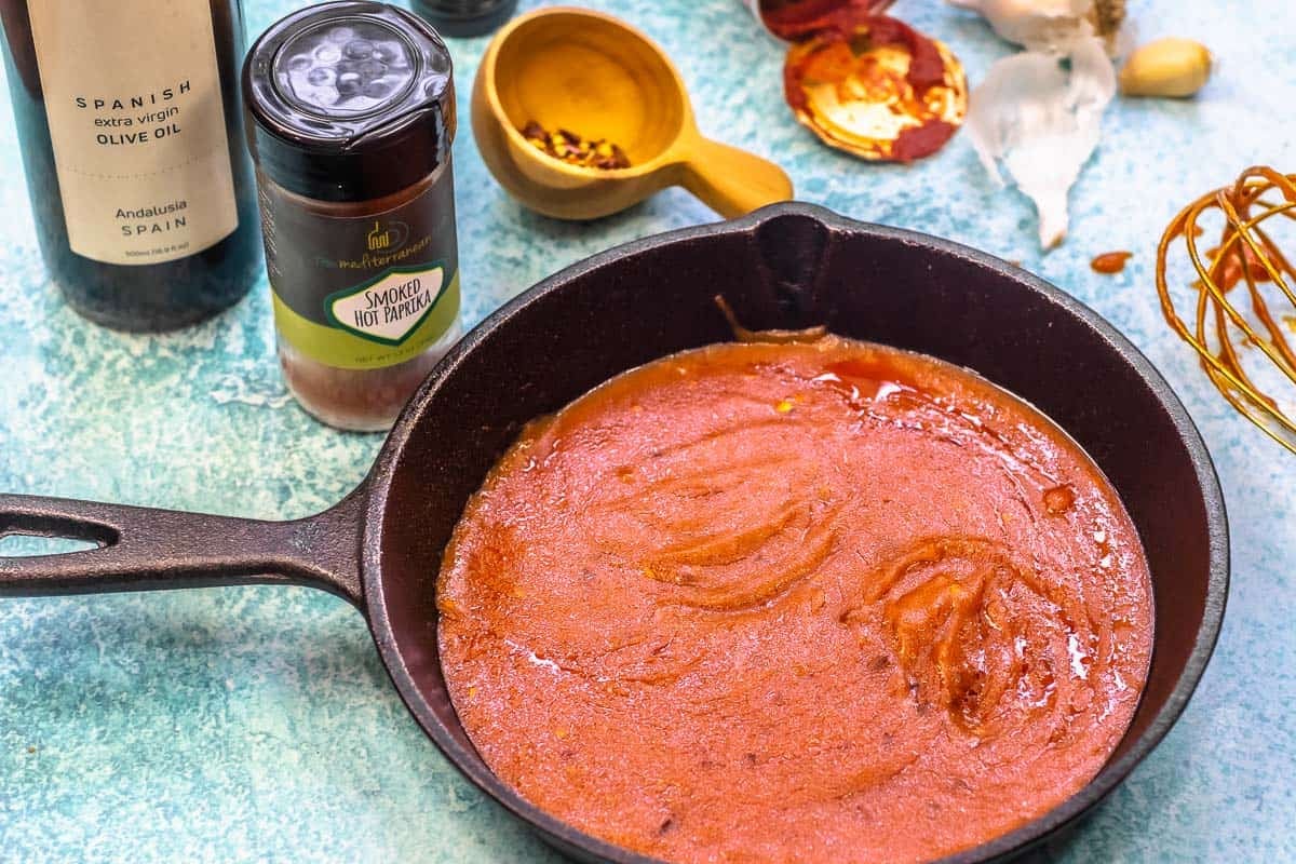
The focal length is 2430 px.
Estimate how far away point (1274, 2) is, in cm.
70.3
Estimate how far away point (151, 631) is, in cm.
57.1
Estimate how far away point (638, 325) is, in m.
0.60
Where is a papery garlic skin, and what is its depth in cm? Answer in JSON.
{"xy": [1042, 124], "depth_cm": 66.9}
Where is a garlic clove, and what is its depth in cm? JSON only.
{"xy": [1166, 69], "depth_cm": 67.2}
